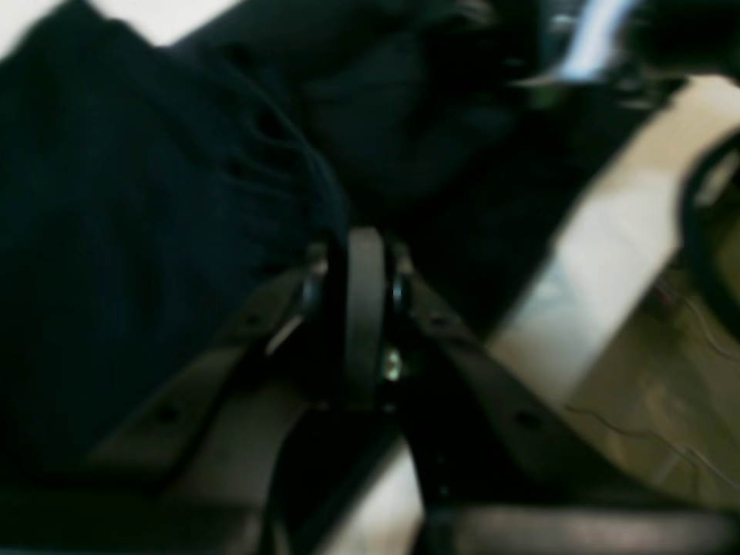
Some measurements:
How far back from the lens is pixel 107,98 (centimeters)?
Maybe 20.0 cm.

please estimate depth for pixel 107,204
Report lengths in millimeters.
About 185 mm.

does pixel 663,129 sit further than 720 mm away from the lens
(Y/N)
N

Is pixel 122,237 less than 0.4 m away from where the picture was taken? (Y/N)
Y

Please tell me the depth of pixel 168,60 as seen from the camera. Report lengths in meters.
0.209 m, roughly.

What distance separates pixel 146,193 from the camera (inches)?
Approximately 7.5 in.

